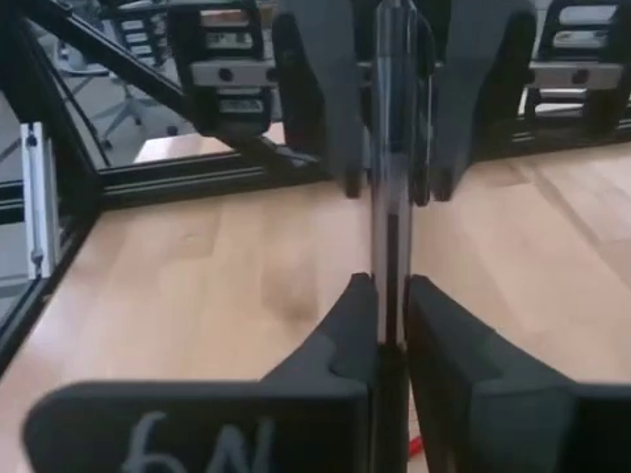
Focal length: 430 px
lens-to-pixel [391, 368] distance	4 in
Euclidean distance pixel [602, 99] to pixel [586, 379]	7 in
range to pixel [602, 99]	7 in
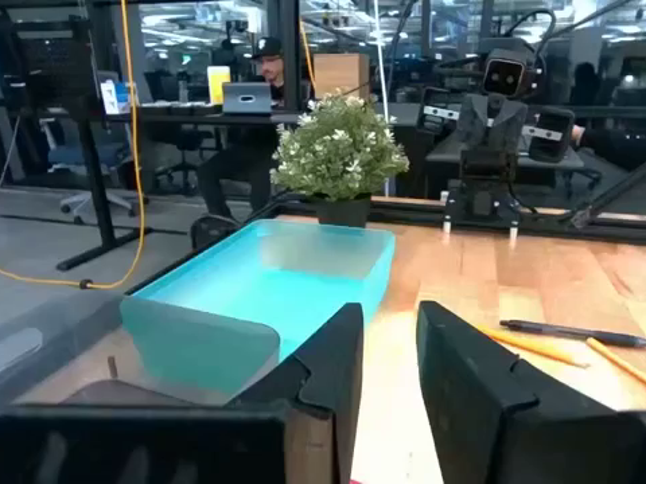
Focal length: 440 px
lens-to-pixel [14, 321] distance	13 in
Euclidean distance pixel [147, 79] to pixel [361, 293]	104 in
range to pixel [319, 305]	19 in
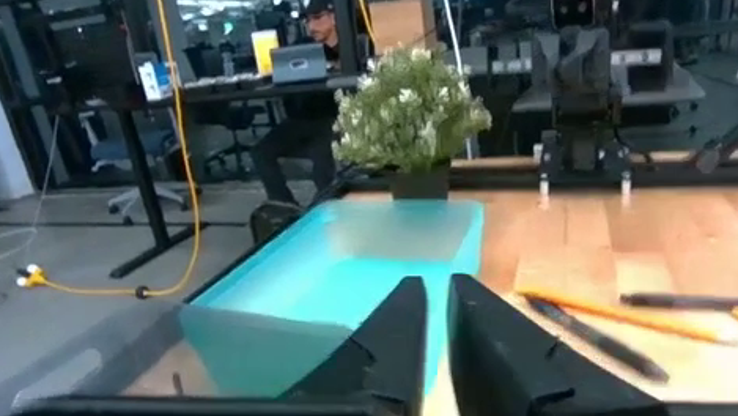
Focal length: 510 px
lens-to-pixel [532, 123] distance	42 in
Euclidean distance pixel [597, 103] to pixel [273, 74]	64 in
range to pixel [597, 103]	26 in
